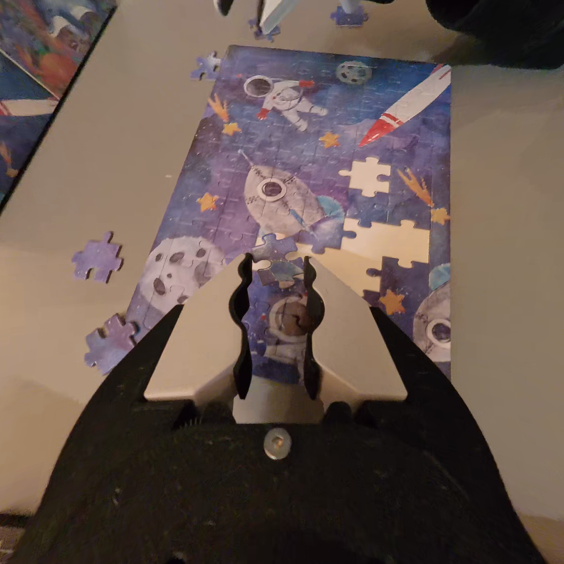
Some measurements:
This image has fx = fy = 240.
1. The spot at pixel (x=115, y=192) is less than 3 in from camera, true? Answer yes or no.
no
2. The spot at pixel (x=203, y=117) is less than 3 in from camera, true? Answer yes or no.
no
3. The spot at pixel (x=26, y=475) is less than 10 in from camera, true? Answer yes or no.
yes
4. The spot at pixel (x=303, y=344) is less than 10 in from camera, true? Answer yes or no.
yes
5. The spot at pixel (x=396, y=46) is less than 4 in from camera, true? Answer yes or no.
no
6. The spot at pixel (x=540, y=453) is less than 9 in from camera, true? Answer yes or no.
yes
